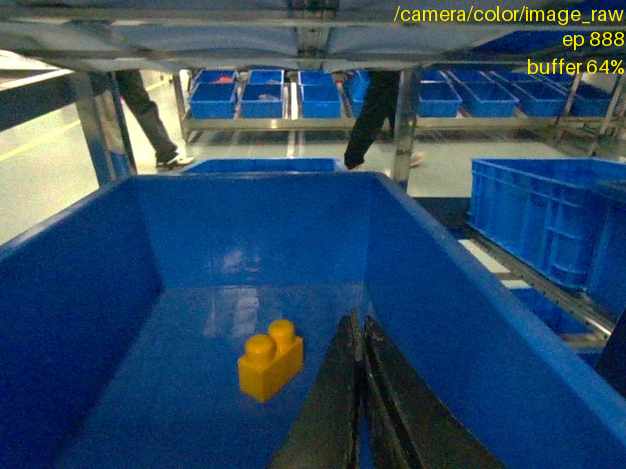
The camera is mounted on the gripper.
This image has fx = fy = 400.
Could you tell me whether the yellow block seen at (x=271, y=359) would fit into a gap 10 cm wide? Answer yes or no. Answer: Yes
